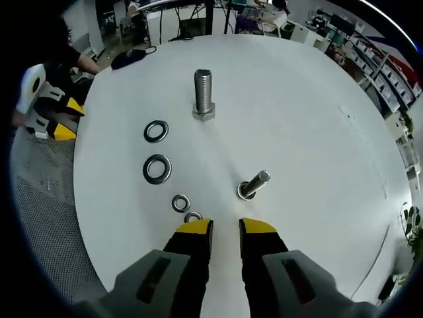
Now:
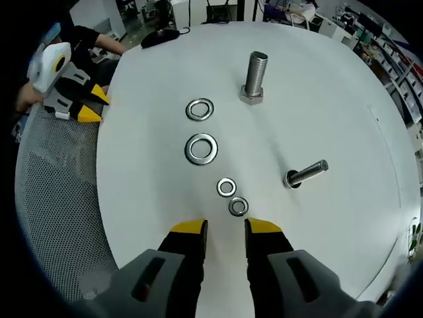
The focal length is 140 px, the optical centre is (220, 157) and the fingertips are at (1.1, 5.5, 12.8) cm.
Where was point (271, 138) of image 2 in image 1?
[223, 153]
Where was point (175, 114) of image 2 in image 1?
[135, 137]
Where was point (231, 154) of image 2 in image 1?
[184, 172]
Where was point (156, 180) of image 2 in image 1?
[121, 200]
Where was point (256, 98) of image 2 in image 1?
[208, 114]
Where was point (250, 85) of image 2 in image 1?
[200, 103]
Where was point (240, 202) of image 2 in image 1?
[194, 216]
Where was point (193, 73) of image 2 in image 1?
[153, 95]
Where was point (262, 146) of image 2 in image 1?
[214, 161]
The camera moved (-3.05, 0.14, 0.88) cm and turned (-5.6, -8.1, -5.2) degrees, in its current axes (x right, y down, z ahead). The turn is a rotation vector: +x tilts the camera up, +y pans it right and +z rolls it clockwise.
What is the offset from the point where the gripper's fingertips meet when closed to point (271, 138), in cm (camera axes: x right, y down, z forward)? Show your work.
Match in image 1: (223, 153)
Lens distortion: too large to triangulate
Depth ≈ 15.1 cm
Right of the camera ≈ 5.9 cm
Down from the camera ≈ -2.2 cm
From the fingertips = (right, down, depth) - fingertips = (5.9, -2.2, 15.1) - (1.1, 5.5, 12.8) = (4.8, -7.7, 2.3) cm
Between the fingers? no
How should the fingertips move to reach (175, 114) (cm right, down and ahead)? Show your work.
Match in image 1: (135, 137)
Lens distortion: too large to triangulate
Depth ≈ 16.6 cm
Right of the camera ≈ -5.7 cm
Down from the camera ≈ -5.5 cm
From the fingertips = (right, down, depth) - fingertips = (-5.7, -5.5, 16.6) - (1.1, 5.5, 12.8) = (-6.8, -11.0, 3.8) cm
Between the fingers? no
